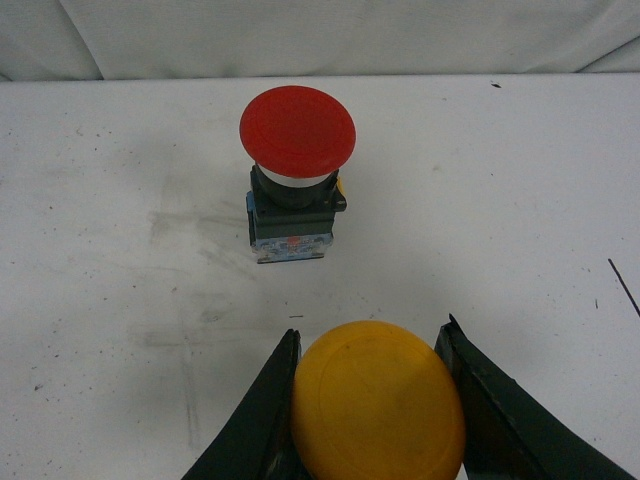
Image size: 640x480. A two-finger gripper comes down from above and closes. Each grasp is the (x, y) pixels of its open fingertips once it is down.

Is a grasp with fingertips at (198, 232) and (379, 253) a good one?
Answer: No

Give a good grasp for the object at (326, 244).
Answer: [[213, 169], [368, 190]]

